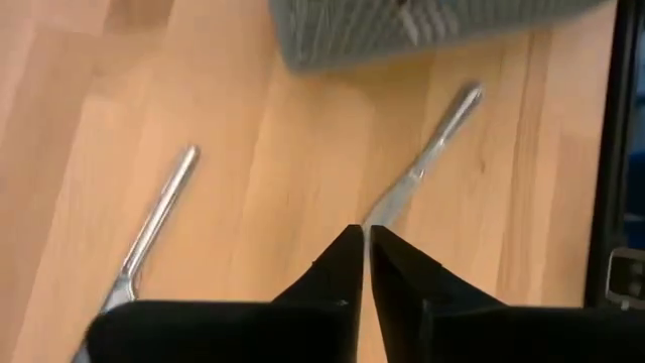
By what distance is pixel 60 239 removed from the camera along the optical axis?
0.844ft

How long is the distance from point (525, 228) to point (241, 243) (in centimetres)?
27.0

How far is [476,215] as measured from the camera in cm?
30.9

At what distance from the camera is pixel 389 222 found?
296 millimetres

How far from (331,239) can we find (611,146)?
30.5cm

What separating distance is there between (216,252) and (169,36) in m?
0.192

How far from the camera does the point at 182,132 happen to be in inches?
10.93

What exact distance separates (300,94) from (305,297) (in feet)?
0.842

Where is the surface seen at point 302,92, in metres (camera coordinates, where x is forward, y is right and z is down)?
(0.296, -0.020, -0.084)

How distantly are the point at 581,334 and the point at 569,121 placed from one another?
38.5 centimetres

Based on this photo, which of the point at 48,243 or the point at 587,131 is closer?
the point at 48,243

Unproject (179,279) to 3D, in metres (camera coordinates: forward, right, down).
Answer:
(0.267, -0.120, 0.078)

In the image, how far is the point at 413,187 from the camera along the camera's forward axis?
0.993 ft

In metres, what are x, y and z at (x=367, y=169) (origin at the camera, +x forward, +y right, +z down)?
(0.298, 0.038, -0.013)

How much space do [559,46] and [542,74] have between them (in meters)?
0.039

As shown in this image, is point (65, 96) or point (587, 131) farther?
point (587, 131)

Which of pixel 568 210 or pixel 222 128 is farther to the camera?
pixel 568 210

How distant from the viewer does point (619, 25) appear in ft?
1.162

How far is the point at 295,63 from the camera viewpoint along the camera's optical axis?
256 millimetres

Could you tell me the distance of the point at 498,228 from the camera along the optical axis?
0.312 meters

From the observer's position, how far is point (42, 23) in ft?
0.882
